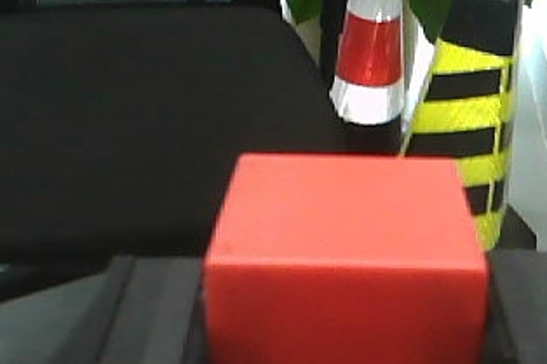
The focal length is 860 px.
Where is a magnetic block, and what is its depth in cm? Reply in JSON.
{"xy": [344, 279], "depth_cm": 9.3}
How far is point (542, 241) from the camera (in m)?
1.556
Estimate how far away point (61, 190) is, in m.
0.895
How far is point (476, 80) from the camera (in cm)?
121.1
